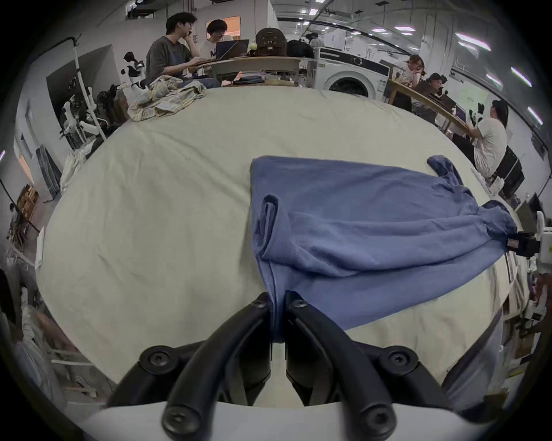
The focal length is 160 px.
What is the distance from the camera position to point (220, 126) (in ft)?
1.110

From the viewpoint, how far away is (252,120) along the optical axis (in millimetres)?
355

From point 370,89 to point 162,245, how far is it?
1580mm

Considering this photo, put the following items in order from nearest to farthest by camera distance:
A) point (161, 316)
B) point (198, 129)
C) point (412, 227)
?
point (161, 316) < point (412, 227) < point (198, 129)

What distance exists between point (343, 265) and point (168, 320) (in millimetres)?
192

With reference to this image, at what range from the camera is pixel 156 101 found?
461mm

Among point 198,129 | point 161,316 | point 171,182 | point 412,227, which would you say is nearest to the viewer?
point 161,316

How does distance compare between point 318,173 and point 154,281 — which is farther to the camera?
point 318,173

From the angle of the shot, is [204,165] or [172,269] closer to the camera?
[172,269]

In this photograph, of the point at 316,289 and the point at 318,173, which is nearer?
the point at 316,289

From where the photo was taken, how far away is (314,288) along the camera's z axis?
0.141 metres

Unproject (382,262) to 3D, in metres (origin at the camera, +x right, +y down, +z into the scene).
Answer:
(0.112, 0.044, 0.147)

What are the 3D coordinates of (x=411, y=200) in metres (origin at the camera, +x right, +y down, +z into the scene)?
(0.221, -0.034, 0.207)

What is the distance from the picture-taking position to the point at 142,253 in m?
0.165

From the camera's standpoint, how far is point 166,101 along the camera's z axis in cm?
42.9

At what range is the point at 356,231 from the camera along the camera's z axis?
0.172 m

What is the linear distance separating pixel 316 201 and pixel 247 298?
13.7 centimetres

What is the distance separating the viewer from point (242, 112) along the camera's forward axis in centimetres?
39.1

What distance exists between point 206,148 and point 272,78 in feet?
6.181

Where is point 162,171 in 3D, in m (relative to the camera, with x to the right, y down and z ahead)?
(-0.211, -0.092, 0.246)

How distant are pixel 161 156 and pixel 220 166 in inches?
6.16

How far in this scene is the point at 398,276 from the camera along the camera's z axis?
0.146 metres

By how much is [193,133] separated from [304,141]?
257 millimetres
